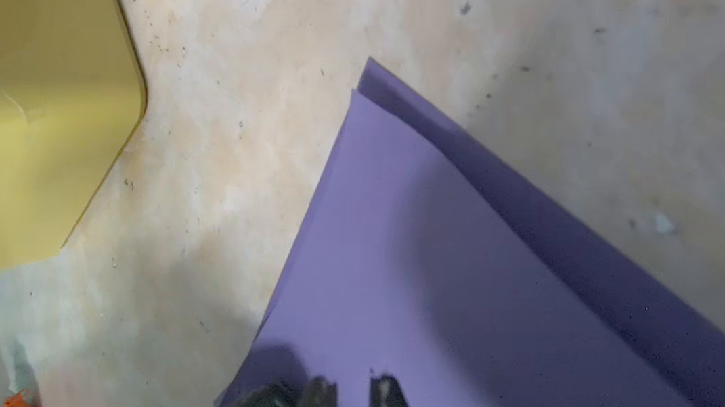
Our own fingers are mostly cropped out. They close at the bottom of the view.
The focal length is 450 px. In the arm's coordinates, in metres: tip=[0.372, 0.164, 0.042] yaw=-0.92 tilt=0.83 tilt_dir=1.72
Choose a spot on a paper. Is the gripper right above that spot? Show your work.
Paper: at (512, 309)
Where the gripper would land: (424, 344)
Offset right in the image ≈ 0.022 m
Offset up in the image ≈ 0.016 m
Image right, in the arm's axes = (cos(yaw), sin(yaw)) = (cos(-0.92), sin(-0.92)) = (0.606, -0.796)
Image up, in the arm's axes = (-sin(yaw), cos(yaw)) = (0.796, 0.606)
Move = offset right * image right + offset up * image up = 0.022 * (0.606, -0.796) + 0.016 * (0.796, 0.606) = (0.026, -0.008) m
Target = tip + move = (0.372, 0.164) + (0.026, -0.008) = (0.398, 0.156) m
Distance to move = sqrt(0.026^2 + (-0.008)^2) = 0.027 m
Lined up (within 0.02 m)? 0.027 >= 0.02, so no
